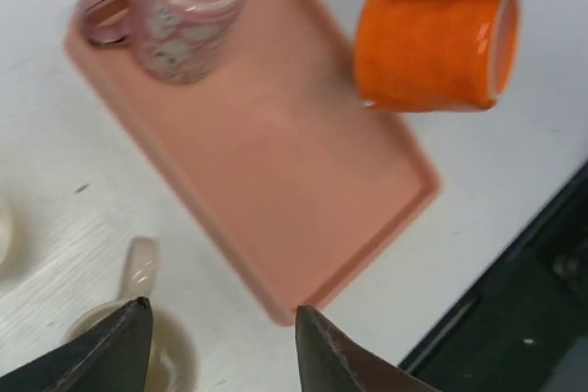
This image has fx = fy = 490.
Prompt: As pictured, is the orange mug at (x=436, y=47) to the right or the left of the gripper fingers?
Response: right

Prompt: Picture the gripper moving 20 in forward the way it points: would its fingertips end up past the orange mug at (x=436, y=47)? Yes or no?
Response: yes

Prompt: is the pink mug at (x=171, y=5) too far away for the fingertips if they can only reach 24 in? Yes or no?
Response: no

